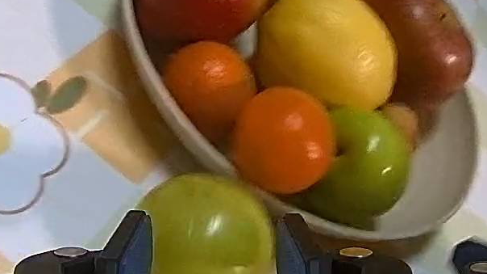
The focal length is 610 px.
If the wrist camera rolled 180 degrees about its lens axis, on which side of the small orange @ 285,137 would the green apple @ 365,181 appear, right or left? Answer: Left.
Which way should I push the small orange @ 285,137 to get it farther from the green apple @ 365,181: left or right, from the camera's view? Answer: Left.
